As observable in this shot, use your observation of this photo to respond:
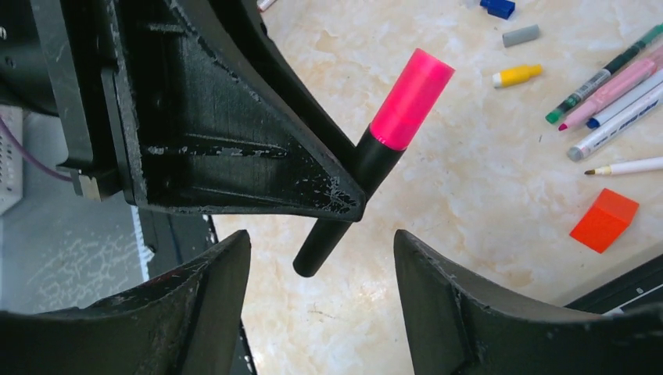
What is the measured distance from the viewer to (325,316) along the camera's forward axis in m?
0.34

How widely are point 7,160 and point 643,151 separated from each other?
97.1cm

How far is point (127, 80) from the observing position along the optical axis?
101 mm

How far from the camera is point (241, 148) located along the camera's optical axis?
0.389 feet

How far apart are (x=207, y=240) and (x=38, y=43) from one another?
35.1 cm

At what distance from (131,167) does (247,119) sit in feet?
0.14

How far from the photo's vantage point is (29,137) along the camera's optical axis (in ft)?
2.32

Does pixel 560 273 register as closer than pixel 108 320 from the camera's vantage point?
No

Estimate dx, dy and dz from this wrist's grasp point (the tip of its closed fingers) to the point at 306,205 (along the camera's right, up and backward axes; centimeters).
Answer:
(-0.5, 1.5, 2.2)

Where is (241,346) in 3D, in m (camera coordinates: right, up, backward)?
(-0.101, -0.175, -0.376)

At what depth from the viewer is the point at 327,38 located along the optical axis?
0.44 meters

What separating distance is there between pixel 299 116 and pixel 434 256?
77 millimetres

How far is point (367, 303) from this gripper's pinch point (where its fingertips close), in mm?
207

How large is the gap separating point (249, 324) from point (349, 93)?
0.29 meters

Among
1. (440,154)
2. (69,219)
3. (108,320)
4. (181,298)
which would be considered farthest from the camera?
(69,219)

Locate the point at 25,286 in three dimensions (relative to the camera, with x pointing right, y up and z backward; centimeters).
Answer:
(-52.3, -16.5, -57.0)

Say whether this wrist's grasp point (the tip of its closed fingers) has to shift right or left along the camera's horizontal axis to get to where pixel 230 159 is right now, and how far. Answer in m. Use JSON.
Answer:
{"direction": "left", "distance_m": 0.033}

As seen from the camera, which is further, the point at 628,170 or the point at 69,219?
the point at 69,219

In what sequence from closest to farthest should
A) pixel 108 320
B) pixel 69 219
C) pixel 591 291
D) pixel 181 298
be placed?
pixel 108 320 → pixel 181 298 → pixel 591 291 → pixel 69 219

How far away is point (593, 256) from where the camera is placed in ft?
0.87

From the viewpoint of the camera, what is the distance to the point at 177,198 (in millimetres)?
125

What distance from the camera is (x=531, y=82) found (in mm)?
317

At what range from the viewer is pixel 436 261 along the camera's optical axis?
10.5 centimetres

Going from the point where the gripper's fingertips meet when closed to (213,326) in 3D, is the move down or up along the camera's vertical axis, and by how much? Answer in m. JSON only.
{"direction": "down", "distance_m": 0.019}

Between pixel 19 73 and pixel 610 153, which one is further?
pixel 610 153

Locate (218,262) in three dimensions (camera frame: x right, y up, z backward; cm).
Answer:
(-3.4, -2.2, -10.2)

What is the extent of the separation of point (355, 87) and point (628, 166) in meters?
0.27
